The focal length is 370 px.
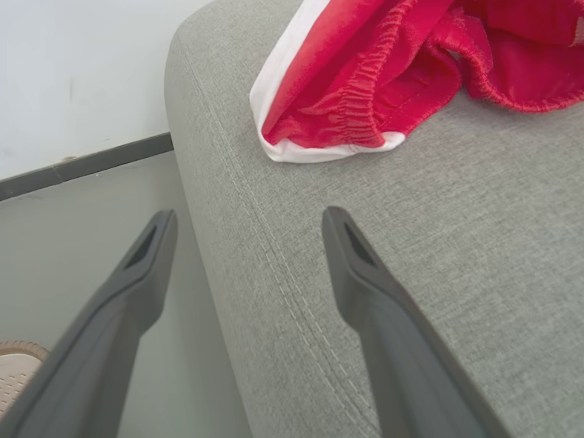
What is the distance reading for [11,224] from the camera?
0.678 m

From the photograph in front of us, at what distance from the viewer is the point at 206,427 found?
459mm

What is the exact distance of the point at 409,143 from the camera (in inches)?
8.28

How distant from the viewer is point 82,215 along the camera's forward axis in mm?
701

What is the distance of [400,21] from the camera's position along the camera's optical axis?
173mm

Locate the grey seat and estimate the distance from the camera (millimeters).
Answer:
[497,239], 179 millimeters

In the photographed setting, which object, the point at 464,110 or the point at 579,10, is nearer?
the point at 579,10

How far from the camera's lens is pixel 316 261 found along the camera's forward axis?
0.189 m

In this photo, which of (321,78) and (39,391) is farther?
(321,78)

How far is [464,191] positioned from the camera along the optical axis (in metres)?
0.192

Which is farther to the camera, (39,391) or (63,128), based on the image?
(63,128)

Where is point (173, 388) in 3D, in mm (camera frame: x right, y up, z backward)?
(-167, -242, -488)

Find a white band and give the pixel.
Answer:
[293, 46]

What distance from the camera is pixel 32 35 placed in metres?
0.560

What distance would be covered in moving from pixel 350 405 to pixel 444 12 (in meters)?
0.189

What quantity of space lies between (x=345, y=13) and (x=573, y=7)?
9.9 centimetres

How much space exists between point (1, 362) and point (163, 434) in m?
0.222

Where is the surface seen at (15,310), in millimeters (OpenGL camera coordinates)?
(-474, -156, -552)

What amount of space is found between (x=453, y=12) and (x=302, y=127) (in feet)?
0.298
